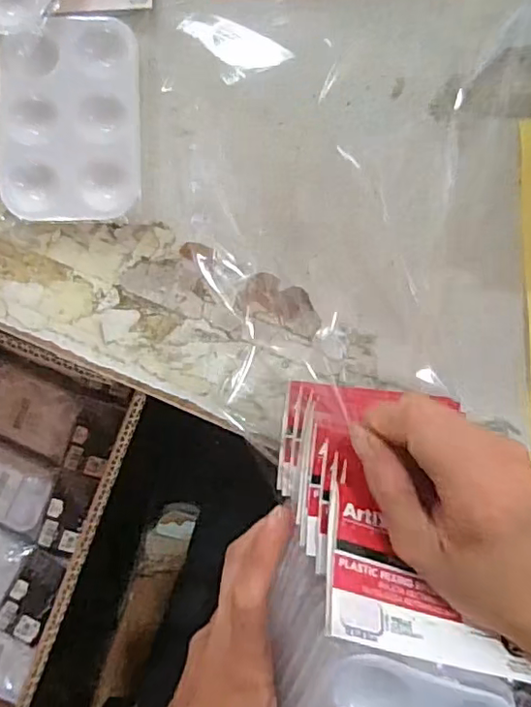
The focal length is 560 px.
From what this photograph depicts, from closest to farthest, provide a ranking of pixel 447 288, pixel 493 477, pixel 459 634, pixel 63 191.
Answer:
pixel 493 477
pixel 459 634
pixel 63 191
pixel 447 288

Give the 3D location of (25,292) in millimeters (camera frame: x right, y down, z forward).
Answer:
(-149, -39, 333)

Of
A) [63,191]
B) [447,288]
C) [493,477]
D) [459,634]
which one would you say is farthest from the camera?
[447,288]

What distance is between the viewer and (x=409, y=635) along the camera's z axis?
0.28 m

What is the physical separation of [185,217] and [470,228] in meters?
0.17

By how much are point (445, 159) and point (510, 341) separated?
0.12 meters

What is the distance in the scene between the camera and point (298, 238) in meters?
0.35

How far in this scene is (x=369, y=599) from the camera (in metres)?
0.28

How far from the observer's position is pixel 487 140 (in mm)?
347

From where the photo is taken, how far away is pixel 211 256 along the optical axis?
34.0cm

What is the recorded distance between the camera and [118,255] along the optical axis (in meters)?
0.34

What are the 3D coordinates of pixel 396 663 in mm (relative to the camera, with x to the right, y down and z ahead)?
(55, 131, 280)

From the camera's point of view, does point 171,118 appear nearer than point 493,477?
No

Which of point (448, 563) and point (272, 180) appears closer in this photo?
point (448, 563)

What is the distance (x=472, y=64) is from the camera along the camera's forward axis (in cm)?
34.0

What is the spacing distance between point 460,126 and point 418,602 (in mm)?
263

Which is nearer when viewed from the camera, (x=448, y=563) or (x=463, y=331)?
(x=448, y=563)

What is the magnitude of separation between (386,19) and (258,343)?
219 millimetres

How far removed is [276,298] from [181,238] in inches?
2.73

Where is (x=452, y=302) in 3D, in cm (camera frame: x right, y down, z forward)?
(11.2, -3.4, 35.6)

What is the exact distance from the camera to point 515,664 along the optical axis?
290 mm

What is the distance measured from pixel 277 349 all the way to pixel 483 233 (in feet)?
0.47

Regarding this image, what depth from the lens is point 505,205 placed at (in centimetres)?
35.5
